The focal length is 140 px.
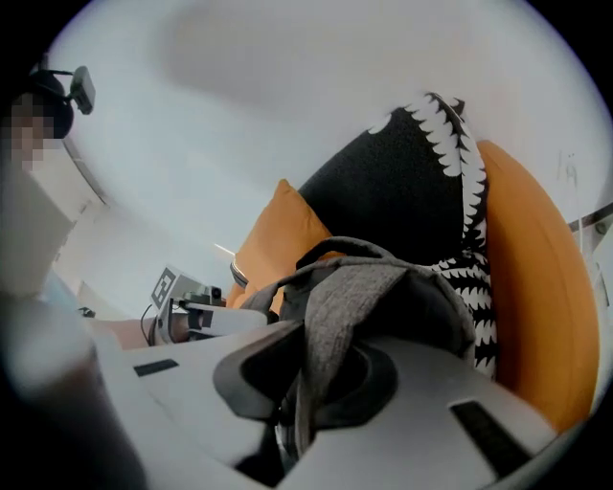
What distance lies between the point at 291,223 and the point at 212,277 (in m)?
1.706

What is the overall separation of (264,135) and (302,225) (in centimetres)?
22.7

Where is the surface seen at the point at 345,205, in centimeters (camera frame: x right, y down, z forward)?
(7.3, -8.1, 26.8)

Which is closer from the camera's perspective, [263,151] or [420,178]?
[420,178]

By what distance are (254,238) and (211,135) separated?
315 millimetres

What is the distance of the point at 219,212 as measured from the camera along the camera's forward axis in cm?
60.7

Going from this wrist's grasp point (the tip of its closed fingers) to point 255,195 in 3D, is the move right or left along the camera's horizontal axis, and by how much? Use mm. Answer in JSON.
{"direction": "left", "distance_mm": 167}

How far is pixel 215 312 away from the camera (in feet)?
0.434

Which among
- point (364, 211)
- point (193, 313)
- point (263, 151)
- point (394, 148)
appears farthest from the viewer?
point (263, 151)

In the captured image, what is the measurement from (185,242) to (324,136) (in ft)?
5.175

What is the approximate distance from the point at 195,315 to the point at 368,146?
0.338 m

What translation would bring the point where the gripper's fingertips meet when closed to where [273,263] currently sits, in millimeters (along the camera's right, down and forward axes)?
(-80, -11, 258)

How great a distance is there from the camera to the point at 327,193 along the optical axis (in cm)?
28.2

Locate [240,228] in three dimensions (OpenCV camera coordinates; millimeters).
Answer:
(-322, -93, 662)

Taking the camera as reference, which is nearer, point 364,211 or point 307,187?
point 364,211

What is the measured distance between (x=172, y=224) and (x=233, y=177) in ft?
3.559

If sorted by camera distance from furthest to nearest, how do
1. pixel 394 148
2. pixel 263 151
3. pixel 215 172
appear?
pixel 215 172, pixel 263 151, pixel 394 148

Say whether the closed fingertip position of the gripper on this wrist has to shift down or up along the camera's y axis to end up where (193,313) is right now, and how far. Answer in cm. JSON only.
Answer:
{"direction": "down", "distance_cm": 2.4}

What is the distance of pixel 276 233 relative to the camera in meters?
0.316

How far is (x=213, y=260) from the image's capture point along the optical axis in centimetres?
131.4

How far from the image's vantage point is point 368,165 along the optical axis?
0.696ft

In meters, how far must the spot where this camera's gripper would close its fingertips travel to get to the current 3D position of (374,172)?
0.237

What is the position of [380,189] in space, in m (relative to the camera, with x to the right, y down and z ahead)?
(0.123, -0.097, 0.220)

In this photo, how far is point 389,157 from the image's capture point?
18.4 centimetres

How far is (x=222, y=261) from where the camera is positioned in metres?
1.310

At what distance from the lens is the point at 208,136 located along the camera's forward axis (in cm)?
29.3
